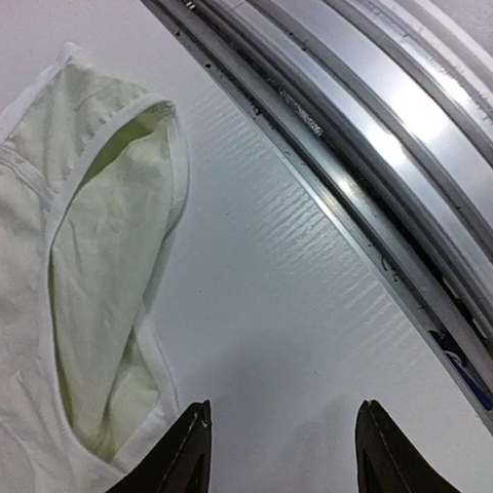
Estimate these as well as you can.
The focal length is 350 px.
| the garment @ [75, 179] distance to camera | 151 mm. |
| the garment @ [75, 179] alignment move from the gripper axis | Left by 103 mm, then up by 50 mm. |
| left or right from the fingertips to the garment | Left. |
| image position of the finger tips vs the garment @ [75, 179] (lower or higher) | Lower. |
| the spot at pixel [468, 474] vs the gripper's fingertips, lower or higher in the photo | Lower. |
